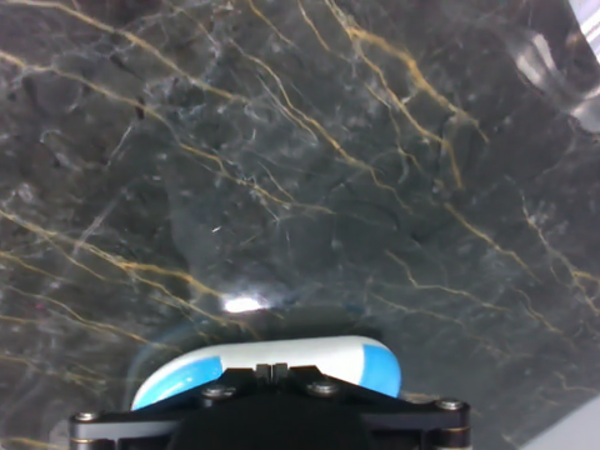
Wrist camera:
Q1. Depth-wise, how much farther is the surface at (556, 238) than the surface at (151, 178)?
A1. about 0.118 m

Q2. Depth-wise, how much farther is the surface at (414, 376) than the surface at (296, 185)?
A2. about 0.149 m

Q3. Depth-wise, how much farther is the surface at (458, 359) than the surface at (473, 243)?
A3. about 0.082 m

